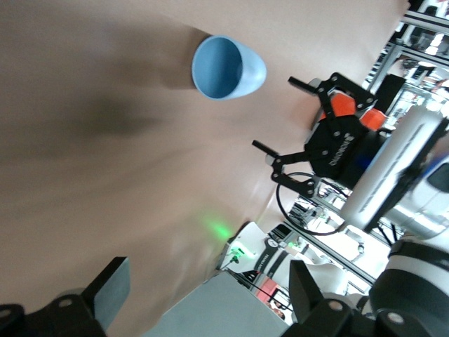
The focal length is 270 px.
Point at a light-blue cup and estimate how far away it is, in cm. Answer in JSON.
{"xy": [228, 70], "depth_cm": 40.6}
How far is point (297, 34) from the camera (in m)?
0.543
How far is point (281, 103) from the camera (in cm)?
66.5
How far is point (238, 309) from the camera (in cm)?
92.6
